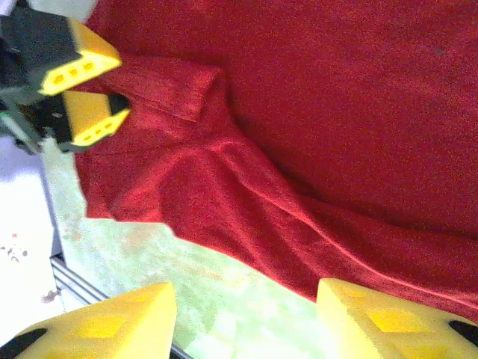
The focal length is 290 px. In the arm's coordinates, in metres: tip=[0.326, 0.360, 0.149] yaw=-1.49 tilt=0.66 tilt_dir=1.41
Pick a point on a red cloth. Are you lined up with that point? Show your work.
Red cloth: pixel (337, 173)
Going straight down, the gripper lands at: (361, 190)
Gap right in the picture ≈ -0.016 m
Gap up in the picture ≈ 0.008 m
Picture right, in the arm's axes = (cos(yaw), sin(yaw)) = (cos(-1.49), sin(-1.49)) = (0.081, -0.997)
Picture up, in the arm's axes = (-sin(yaw), cos(yaw)) = (0.997, 0.081)
Move = gap right · picture right + gap up · picture up = -0.016 · (0.081, -0.997) + 0.008 · (0.997, 0.081) = (0.007, 0.017) m
Goal = tip + move = (0.326, 0.360) + (0.007, 0.017) = (0.333, 0.377) m
Length of the move = √(0.007² + 0.017²) = 0.018 m
Lined up (within 0.02 m)? 0.018 < 0.02, so yes
